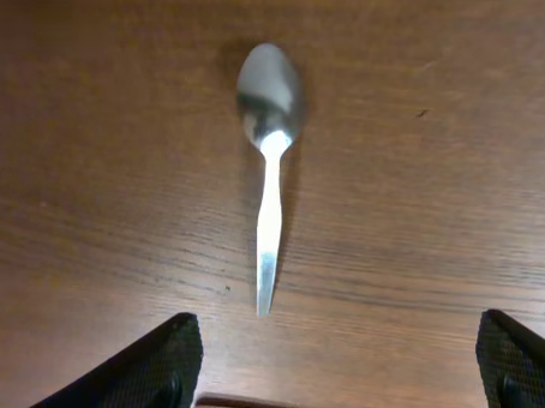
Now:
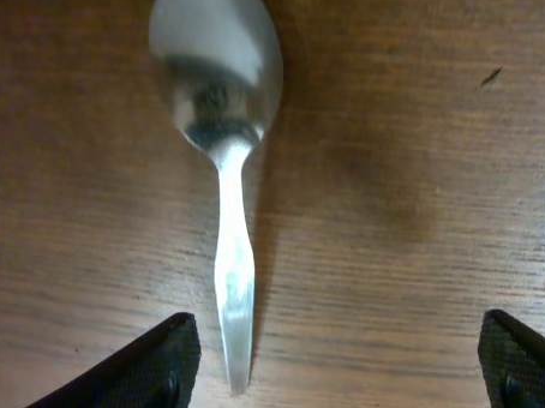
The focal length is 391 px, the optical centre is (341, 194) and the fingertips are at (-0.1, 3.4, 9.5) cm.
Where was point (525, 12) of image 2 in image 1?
[438, 81]
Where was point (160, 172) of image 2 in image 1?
[226, 162]
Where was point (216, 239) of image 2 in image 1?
[260, 205]
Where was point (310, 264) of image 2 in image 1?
[314, 224]
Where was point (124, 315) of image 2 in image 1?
[191, 255]
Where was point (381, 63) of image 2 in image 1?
[360, 104]
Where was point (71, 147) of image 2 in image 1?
[175, 145]
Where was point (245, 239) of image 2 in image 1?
[278, 206]
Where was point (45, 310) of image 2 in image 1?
[139, 250]
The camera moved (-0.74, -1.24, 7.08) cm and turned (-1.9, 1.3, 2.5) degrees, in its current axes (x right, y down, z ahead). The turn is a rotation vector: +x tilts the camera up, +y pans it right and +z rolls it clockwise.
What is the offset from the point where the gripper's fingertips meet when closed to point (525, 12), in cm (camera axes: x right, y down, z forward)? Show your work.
Same point in image 1: (438, 81)
Lens distortion: small
Corrected for the turn = (438, 81) rotated by (1.9, -1.3, -2.5) degrees = (424, 63)
Shift in x = 424 - 525 = -101 px
Pixels from centre = 424 - 341 = 83 px
Depth = (focal length * move right - pixels from centre * move ahead) / shift = (391 * (-0.74) - 83 * 7.08) / (-101) = (-289.34 - 587.64) / (-101) = -876.98 / (-101) = 8.7 cm
Right of the camera = (x - centre x) * depth / focal length = (525 - 341) * 8.7 / 391 = 4.1 cm
Down from the camera = (y - centre y) * depth / focal length = (12 - 194) * 8.7 / 391 = -4.0 cm
Offset = (right, down, depth) - fingertips = (4.1, -4.0, 8.7) - (-0.1, 3.4, 9.5) = (4.2, -7.4, -0.8) cm
Between the fingers? no
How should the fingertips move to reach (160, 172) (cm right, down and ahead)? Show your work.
Same point in image 1: (226, 162)
Lens distortion: small
Corrected for the turn = (226, 162) rotated by (1.9, -1.3, -2.5) degrees = (214, 154)
Shift in x = 214 - 160 = 54 px
Pixels from centre = 214 - 341 = -127 px
Depth = (focal length * move right - pixels from centre * move ahead) / shift = (391 * (-0.74) - (-127) * 7.08) / 54 = (-289.34 - (-899.16)) / 54 = 609.82 / 54 = 11.3 cm
Right of the camera = (x - centre x) * depth / focal length = (160 - 341) * 11.3 / 391 = -5.2 cm
Down from the camera = (y - centre y) * depth / focal length = (172 - 194) * 11.3 / 391 = -0.6 cm
Offset = (right, down, depth) - fingertips = (-5.2, -0.6, 11.3) - (-0.1, 3.4, 9.5) = (-5.1, -4.0, 1.8) cm
Between the fingers? no
